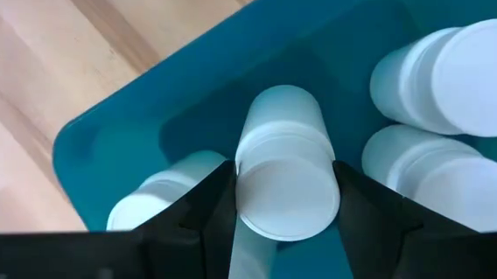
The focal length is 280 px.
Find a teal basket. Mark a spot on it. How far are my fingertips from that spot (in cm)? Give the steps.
Where the fingertips would meet: at (284, 174), depth ≈ 11.0 cm
Teal basket: at (309, 38), depth ≈ 15.5 cm
Forward = object depth − fingertip depth = 15.5 − 11.0 = 4.5 cm
Right of the fingertips ≈ 1.8 cm
Down from the fingertips ≈ -6.7 cm
Distance = √(forward² + right² + down²) = √(4.5² + 1.8² + (-6.7)²) = 8.3 cm
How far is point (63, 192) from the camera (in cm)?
19.5
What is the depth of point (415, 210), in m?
0.067
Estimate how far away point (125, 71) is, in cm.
17.8
